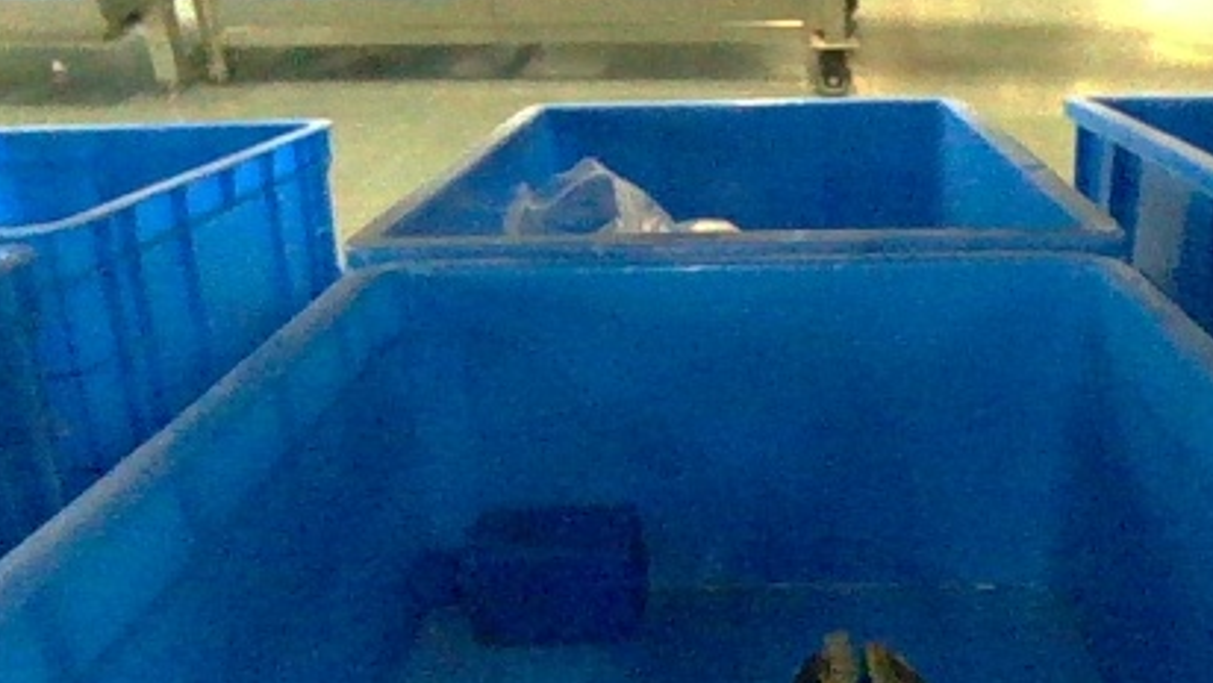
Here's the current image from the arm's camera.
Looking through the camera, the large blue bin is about 0.292 m away.
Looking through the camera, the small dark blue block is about 0.495 m away.
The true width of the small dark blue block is 0.076 m.
